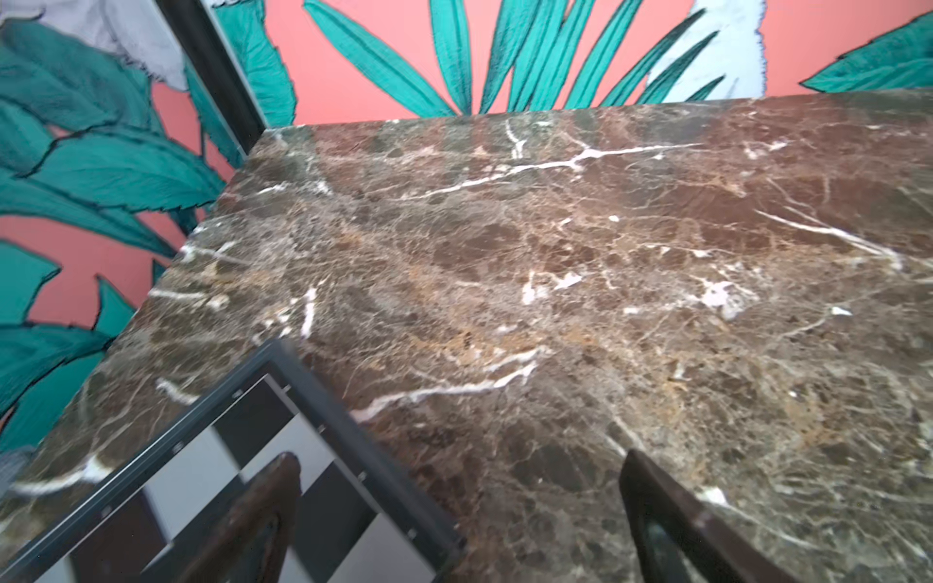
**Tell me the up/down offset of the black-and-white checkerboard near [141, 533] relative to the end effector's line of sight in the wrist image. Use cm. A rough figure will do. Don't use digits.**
four centimetres down

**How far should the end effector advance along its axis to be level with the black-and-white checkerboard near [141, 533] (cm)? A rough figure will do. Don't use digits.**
one centimetre

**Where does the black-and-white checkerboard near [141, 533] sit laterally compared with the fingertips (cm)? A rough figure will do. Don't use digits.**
twelve centimetres to the left

